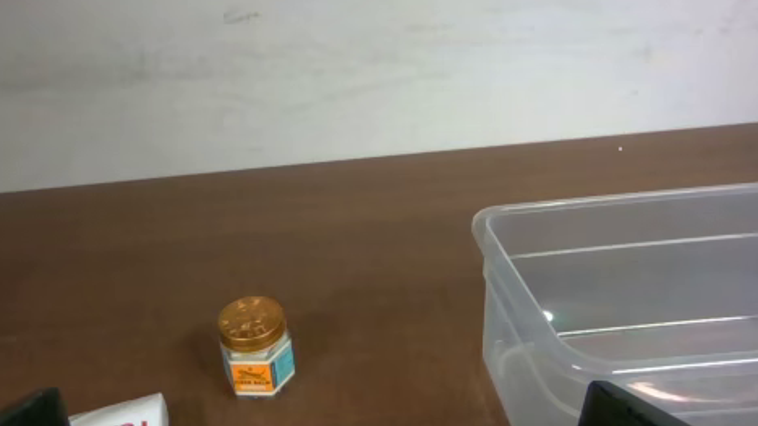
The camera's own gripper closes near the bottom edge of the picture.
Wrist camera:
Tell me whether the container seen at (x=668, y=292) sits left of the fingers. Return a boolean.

false

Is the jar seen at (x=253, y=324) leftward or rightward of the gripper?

left

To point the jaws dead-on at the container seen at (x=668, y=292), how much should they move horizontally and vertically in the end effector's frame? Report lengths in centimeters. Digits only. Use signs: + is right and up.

(21.3, -10.9)

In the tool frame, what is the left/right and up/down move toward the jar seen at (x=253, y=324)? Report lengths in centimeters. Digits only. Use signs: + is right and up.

(-4.2, -10.8)

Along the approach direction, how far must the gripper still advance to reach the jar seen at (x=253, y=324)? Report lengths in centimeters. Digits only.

17.1

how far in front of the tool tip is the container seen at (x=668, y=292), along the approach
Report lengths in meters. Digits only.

0.205

